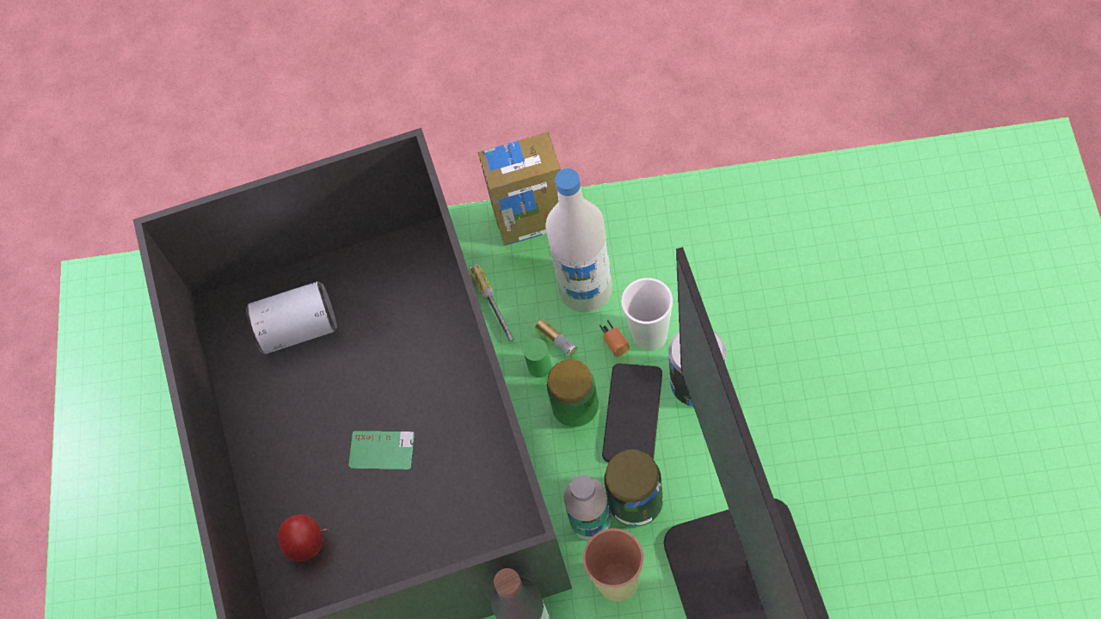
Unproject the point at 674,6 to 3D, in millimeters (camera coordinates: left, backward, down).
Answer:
(-262, -3089, -639)

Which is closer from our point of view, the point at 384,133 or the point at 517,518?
the point at 517,518

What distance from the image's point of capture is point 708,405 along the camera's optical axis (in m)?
1.677

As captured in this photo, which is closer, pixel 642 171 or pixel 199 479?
pixel 199 479

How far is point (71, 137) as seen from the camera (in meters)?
3.091

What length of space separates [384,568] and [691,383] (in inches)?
18.95

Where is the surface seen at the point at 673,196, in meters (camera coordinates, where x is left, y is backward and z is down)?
(-0.179, -2.125, -0.164)

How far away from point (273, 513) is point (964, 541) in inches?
35.63

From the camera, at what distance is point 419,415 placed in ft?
6.593

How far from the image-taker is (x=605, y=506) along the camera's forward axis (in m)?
1.846

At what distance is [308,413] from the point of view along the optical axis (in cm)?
202.7

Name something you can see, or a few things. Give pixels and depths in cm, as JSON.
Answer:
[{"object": "can", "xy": [291, 317], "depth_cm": 201.6}, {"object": "cylinder", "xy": [537, 358], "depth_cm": 197.1}]

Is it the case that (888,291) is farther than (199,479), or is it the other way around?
(888,291)

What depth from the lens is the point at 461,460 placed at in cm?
197.5

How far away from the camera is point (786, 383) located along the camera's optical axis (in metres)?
1.981

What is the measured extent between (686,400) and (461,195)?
3.598ft

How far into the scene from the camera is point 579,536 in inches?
75.24

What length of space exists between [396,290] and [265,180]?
0.264m
